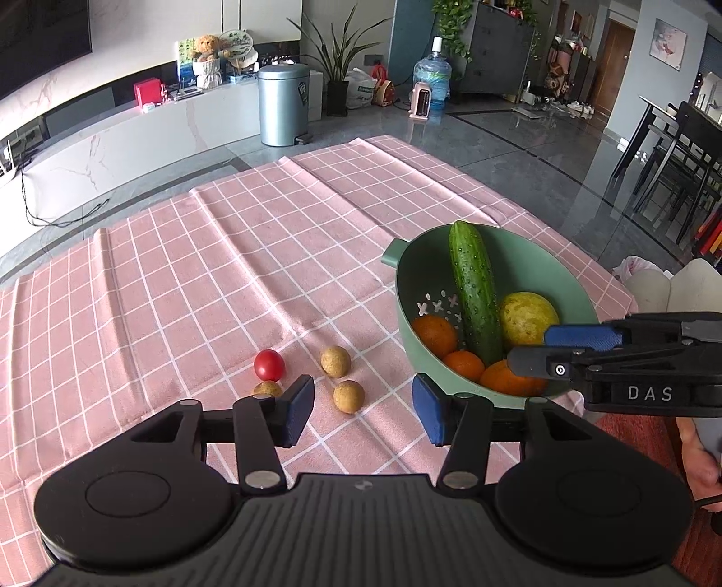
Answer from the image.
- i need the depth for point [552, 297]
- 31.6 cm
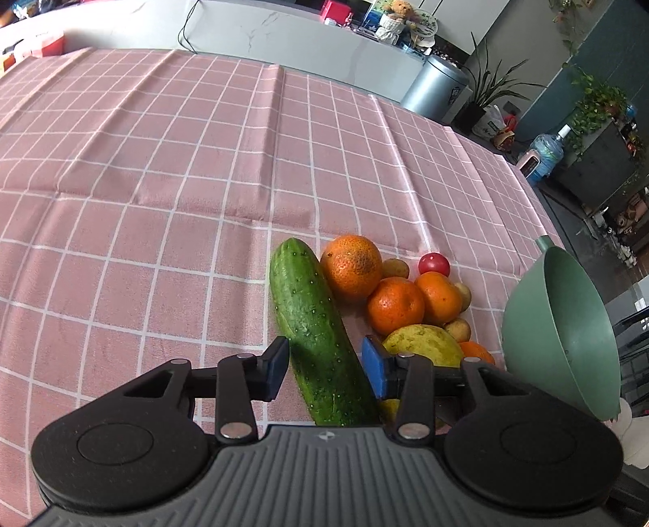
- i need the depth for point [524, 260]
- 37.1 cm
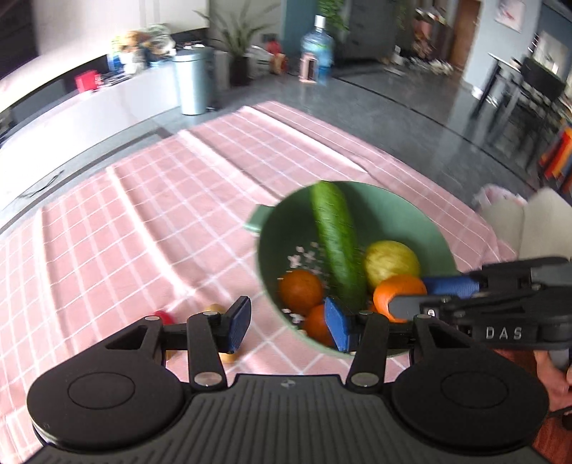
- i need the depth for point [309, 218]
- 30.4 cm
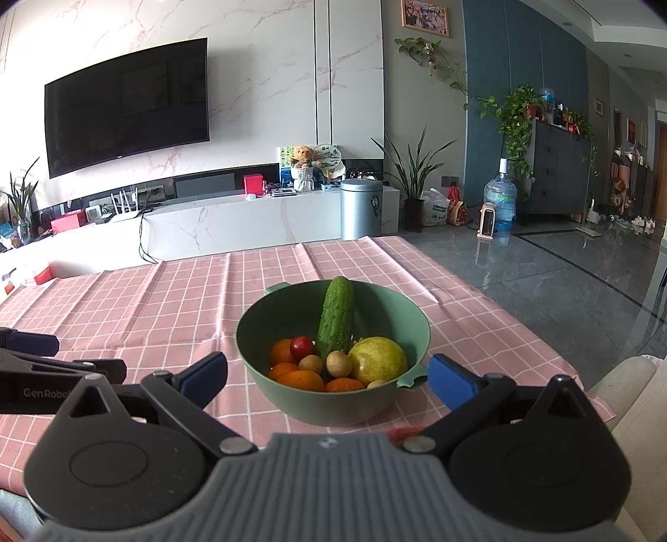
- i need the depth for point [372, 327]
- 39.1 cm
